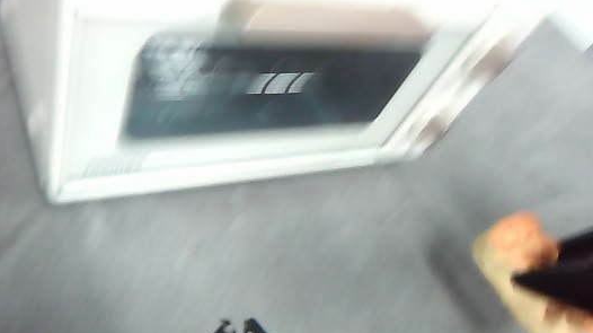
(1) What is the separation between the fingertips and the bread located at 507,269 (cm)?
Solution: 32.3
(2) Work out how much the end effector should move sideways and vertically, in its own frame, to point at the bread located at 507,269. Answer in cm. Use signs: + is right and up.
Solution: (20.0, -10.3)
